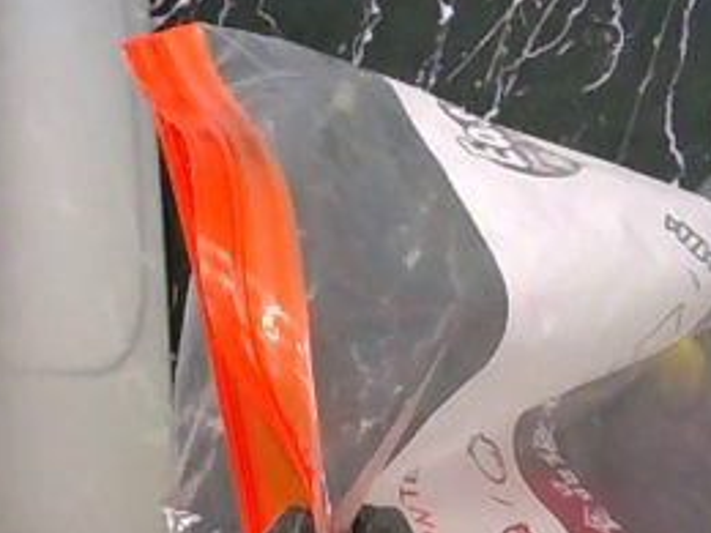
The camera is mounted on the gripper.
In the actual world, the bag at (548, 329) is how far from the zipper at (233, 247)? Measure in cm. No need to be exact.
Roughly 5 centimetres.
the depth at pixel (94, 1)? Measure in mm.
The depth is 492 millimetres.
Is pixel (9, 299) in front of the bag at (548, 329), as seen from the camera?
no
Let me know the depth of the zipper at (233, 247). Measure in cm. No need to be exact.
About 16 centimetres.
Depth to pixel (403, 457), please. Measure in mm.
149 millimetres, roughly.
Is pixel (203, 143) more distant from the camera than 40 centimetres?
no
